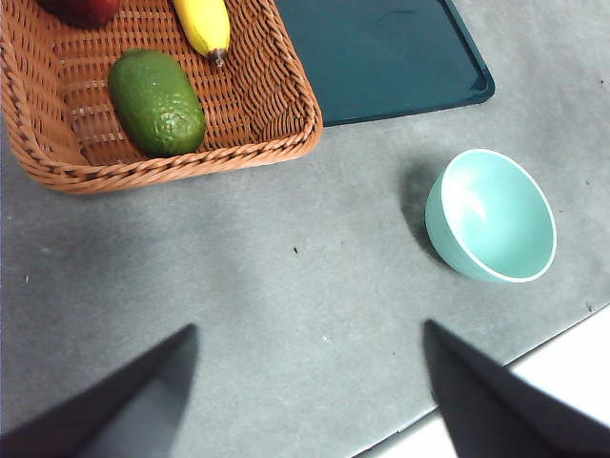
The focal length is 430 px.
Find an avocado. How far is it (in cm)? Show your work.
Position in the image: (157, 101)
Edge pixels: (119, 119), (192, 87)
Size in the image = √((192 − 119)² + (119 − 87)²) = 80 px
True size ≈ 5.2 cm
Distance from the camera = focal length × true size ÷ size in the image = 430 × 5.2 ÷ 80 = 27.9 cm
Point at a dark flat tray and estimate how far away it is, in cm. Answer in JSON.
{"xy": [381, 52], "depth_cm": 46.0}
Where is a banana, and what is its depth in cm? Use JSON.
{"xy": [205, 23], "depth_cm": 33.0}
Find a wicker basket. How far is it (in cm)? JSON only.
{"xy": [277, 143], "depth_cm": 29.9}
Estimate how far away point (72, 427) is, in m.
0.073
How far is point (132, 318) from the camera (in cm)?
28.3
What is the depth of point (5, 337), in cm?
25.3
